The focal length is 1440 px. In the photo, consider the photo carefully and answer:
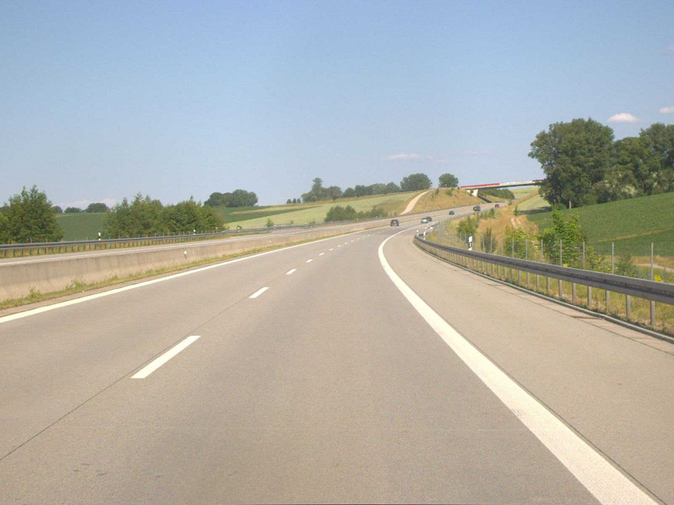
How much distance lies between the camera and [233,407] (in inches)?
486

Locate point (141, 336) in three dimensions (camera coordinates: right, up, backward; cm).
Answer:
(-277, -118, -2043)

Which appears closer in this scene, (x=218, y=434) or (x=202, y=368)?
(x=218, y=434)

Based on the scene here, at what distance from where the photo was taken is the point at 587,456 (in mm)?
9884

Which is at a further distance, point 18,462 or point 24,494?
point 18,462

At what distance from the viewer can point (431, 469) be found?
9.31 metres

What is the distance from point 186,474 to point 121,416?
2.85 meters

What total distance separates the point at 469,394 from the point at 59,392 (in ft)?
12.7

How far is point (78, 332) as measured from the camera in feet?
69.5

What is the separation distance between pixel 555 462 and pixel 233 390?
15.7 feet

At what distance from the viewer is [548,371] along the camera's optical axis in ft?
51.7

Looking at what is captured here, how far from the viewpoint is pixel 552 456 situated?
9.92 meters

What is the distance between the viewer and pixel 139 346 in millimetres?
18581

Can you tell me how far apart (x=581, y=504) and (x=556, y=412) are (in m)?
4.09

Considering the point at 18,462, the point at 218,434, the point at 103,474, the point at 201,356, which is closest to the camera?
the point at 103,474

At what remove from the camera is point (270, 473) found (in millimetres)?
9161

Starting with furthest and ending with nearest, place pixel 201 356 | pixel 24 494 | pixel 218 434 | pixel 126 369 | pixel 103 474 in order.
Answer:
pixel 201 356
pixel 126 369
pixel 218 434
pixel 103 474
pixel 24 494

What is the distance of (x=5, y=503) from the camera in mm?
8164

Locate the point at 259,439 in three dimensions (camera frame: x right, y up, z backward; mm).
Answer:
(-570, -1369, -10632)

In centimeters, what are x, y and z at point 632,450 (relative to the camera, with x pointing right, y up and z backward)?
(208, -139, -1014)

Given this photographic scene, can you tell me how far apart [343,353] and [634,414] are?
6384mm

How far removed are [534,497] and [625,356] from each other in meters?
9.67

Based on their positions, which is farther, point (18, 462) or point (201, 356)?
point (201, 356)
